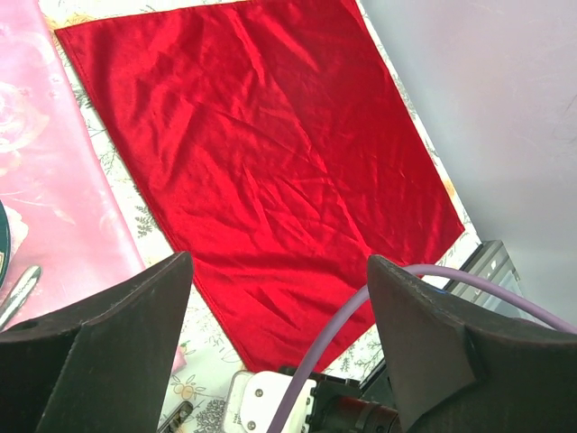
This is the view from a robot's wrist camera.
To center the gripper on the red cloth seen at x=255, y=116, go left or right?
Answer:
left
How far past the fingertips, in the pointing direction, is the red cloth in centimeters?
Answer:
31.0
